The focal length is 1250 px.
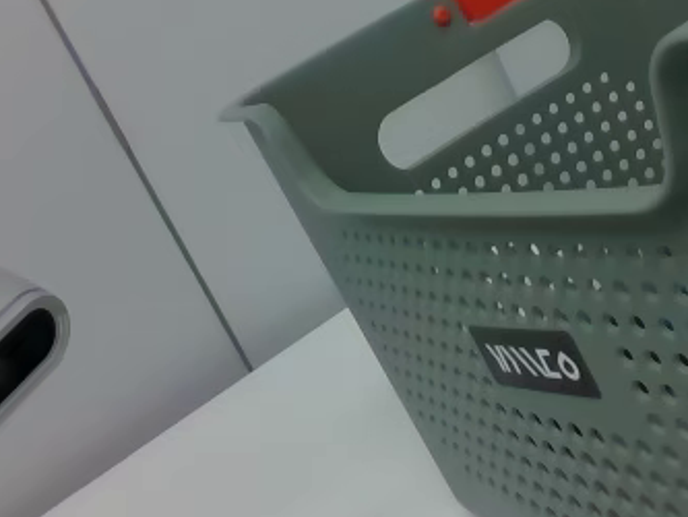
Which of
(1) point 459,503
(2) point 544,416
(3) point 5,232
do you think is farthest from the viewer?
(3) point 5,232

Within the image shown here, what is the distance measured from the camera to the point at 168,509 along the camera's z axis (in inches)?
27.59

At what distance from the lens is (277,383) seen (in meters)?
0.802

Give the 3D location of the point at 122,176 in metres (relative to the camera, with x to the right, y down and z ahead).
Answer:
(-0.147, -0.055, 0.838)

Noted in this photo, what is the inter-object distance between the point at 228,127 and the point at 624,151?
35.2cm

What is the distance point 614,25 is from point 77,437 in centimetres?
45.9

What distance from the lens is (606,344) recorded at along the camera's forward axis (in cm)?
33.4

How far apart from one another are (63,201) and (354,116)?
0.346 meters

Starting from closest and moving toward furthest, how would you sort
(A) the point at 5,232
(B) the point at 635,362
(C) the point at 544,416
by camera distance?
(B) the point at 635,362, (C) the point at 544,416, (A) the point at 5,232

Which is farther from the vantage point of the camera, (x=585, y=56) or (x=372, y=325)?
(x=585, y=56)

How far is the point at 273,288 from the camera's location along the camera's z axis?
35.06 inches

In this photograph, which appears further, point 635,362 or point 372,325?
point 372,325

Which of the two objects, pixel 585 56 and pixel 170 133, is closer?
pixel 585 56

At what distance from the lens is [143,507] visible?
28.39 inches

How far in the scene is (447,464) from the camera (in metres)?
0.501

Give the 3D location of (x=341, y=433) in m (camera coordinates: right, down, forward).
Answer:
(-0.001, 0.094, 0.679)

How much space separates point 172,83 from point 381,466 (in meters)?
0.343

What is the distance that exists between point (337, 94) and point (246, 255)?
0.365 metres

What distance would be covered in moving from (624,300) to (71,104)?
57.3cm

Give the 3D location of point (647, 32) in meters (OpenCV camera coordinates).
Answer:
(0.144, -0.107, 0.583)

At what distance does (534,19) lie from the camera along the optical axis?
567 mm

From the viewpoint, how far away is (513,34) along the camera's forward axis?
565mm

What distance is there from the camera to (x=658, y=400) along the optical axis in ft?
1.081
